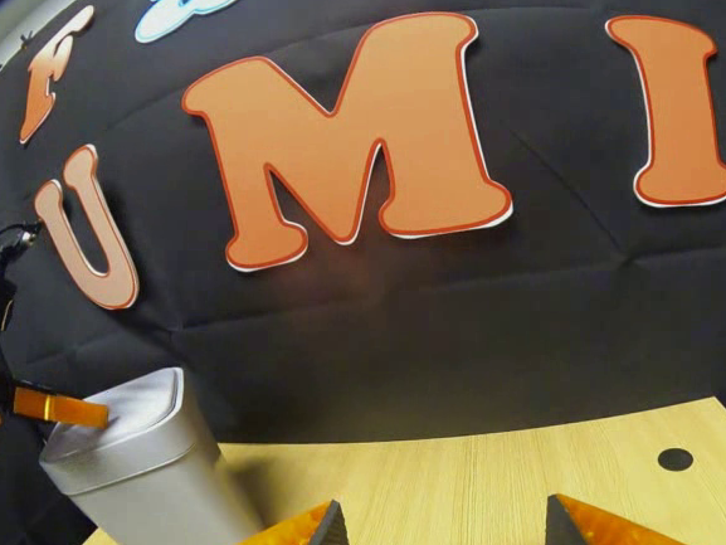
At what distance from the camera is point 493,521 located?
1.450 feet

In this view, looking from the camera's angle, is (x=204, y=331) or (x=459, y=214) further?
(x=204, y=331)

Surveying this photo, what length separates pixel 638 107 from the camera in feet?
1.220

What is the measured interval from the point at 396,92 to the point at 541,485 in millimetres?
635

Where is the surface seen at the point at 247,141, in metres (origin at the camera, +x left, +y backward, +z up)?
(0.153, -0.488, 0.194)

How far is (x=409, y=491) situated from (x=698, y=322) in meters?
0.548

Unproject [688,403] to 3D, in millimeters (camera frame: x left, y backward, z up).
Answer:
(-565, -503, -242)

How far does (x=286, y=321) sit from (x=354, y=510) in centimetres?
35.4

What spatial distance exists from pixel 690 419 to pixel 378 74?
74.8cm

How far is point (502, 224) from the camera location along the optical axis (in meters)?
0.468

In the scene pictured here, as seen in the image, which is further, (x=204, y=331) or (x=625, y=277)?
(x=204, y=331)

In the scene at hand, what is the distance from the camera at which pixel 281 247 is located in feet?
1.757

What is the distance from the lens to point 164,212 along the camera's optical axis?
0.557 meters

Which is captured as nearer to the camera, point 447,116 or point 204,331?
point 447,116

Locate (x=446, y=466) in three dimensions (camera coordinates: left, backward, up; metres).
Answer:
(-0.129, -0.581, -0.358)

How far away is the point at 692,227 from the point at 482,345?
0.355 m

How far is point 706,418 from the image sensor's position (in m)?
0.452

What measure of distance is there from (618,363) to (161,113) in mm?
794

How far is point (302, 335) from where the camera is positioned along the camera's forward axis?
58.8 centimetres

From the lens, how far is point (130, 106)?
505 mm

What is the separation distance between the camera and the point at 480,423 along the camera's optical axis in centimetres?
61.1
